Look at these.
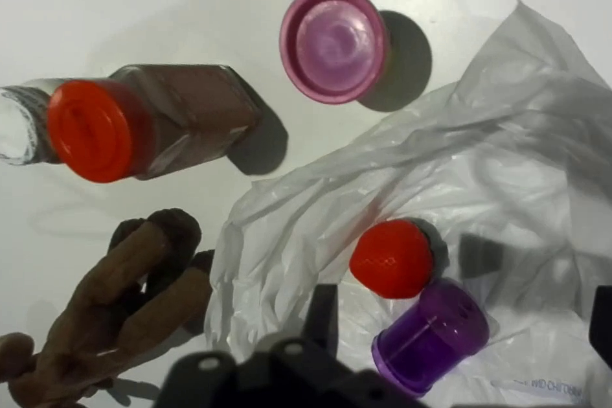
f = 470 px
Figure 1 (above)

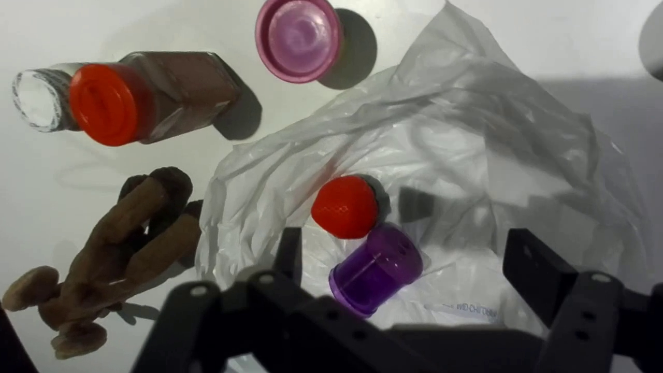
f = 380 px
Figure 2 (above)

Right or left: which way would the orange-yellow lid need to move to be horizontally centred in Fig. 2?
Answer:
right
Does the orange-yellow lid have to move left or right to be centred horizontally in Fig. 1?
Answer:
right
